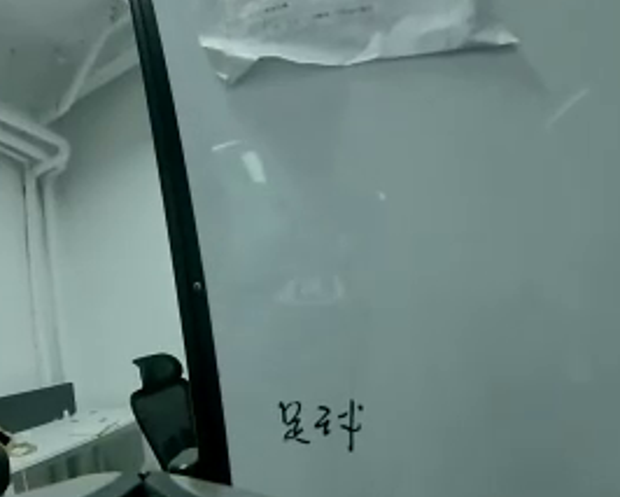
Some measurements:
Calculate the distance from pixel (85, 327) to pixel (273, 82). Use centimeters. roughly 257.6 centimeters
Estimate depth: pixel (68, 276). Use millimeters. roughly 2232 millimeters
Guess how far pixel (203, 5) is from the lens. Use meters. roughly 0.252 meters
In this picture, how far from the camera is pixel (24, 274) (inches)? roughly 77.0 inches
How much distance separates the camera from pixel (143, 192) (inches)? roughly 90.6 inches
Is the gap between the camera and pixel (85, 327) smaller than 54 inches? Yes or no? no
